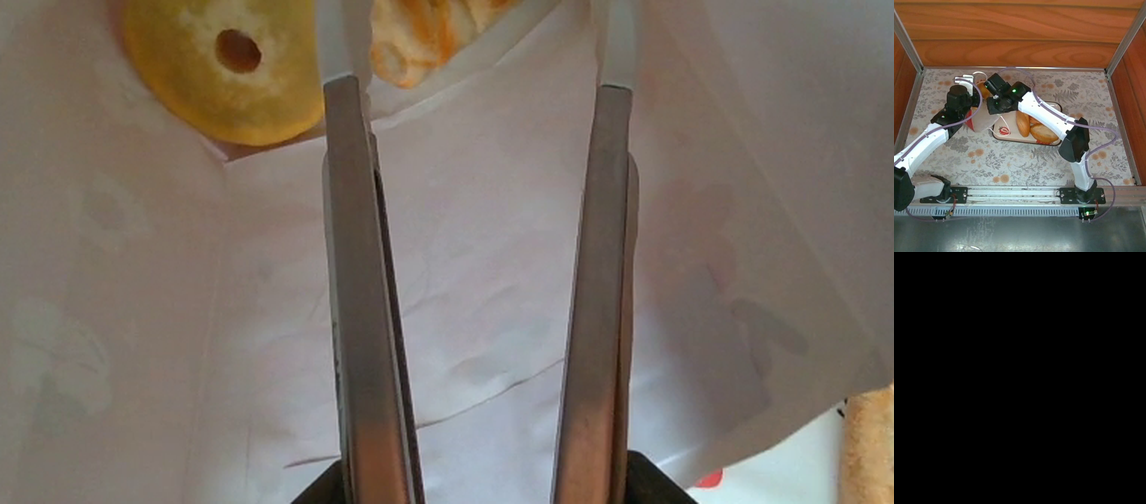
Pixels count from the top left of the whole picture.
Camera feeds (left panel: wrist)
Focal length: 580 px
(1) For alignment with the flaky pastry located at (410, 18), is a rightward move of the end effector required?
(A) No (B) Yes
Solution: A
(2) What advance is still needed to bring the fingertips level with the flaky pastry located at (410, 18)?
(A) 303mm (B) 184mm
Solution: B
